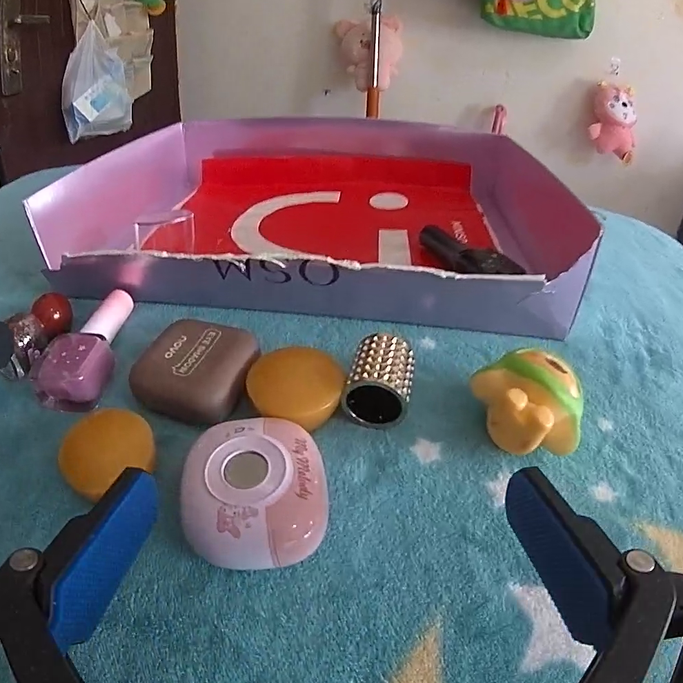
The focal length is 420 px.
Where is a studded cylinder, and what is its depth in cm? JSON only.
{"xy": [381, 380], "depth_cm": 14.8}
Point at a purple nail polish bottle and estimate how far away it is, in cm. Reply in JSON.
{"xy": [74, 370], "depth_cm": 15.6}
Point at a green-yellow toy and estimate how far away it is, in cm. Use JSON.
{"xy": [530, 392], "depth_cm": 13.2}
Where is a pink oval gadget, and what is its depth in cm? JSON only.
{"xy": [254, 498], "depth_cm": 11.0}
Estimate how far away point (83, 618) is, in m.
0.060
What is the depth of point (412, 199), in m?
0.338
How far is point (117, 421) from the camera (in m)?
0.138
